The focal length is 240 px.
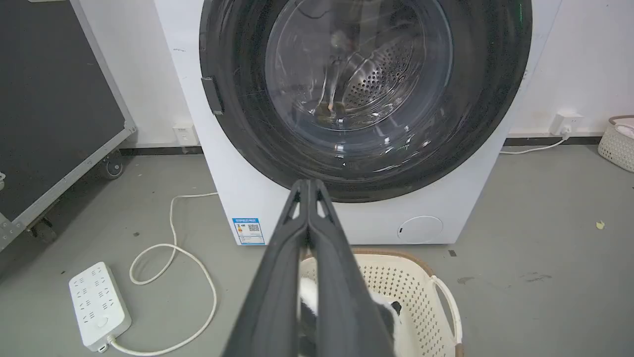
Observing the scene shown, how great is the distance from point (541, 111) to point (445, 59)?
0.928 meters

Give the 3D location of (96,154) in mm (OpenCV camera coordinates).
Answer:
(-829, -72, 900)

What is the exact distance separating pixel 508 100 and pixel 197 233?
2.749 feet

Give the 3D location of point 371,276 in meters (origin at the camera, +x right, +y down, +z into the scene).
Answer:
(0.127, 0.231, 0.538)

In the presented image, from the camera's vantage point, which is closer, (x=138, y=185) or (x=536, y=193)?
(x=536, y=193)

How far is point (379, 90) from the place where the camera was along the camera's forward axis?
451mm

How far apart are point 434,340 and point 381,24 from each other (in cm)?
54.5

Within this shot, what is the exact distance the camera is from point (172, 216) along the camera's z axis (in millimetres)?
836

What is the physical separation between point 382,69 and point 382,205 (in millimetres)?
297

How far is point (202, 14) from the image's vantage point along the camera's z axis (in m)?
0.329

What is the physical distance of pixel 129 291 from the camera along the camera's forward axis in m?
0.623

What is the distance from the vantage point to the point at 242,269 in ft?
2.137

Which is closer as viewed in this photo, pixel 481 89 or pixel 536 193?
pixel 481 89

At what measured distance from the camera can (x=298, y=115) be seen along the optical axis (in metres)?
0.477

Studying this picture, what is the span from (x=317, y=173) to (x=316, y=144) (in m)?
0.063

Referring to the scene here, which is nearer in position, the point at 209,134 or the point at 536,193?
the point at 209,134

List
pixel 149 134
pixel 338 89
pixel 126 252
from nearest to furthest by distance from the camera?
pixel 338 89, pixel 126 252, pixel 149 134

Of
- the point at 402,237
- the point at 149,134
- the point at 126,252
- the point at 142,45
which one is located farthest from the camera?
the point at 149,134

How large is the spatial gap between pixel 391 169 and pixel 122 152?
4.297 ft

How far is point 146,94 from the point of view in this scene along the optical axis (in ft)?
3.277

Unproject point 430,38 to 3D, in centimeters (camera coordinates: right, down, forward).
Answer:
(18.8, -21.8, 38.5)

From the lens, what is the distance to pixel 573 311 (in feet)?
1.691

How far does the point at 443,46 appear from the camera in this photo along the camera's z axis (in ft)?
1.250
